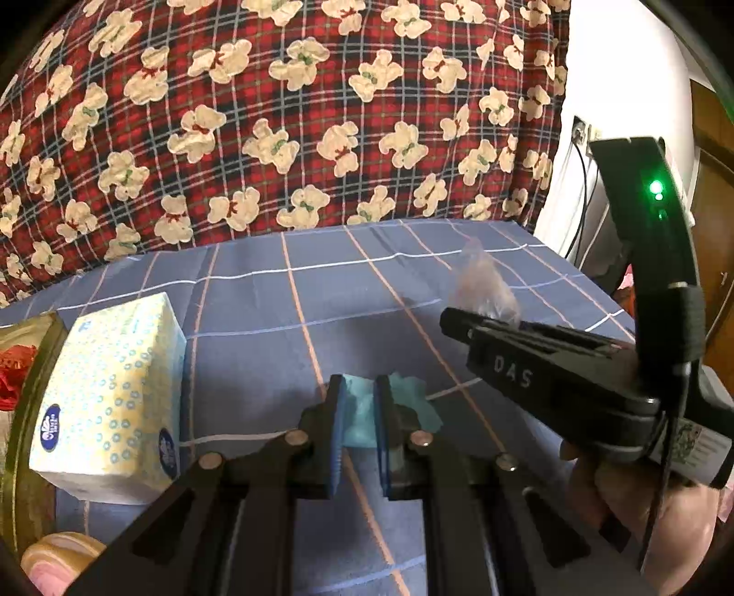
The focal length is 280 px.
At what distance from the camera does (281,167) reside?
12.38 inches

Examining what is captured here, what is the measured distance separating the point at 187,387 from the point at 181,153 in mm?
271

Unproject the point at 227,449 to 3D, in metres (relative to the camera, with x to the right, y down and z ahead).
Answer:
(-0.074, 0.077, 0.132)

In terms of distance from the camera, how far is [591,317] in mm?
254

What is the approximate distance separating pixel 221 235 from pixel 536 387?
38.8 centimetres

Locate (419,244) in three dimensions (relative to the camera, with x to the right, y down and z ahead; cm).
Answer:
(7.9, -9.0, 35.3)

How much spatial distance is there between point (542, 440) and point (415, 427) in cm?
12.8

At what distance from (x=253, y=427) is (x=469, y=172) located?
1.514 feet

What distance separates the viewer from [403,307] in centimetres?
24.7

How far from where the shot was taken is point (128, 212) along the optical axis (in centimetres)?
25.2

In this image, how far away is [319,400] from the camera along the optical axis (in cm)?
16.7

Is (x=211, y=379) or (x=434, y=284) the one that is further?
(x=434, y=284)

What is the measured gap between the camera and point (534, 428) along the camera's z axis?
0.15 meters

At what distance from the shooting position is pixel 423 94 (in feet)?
0.97

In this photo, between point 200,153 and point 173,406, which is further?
point 200,153

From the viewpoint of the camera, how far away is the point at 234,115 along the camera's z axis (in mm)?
242

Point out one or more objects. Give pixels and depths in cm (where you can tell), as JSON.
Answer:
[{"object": "crumpled teal cloth", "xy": [367, 415]}, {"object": "blue checked bedsheet", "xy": [275, 294], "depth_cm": 25.1}]
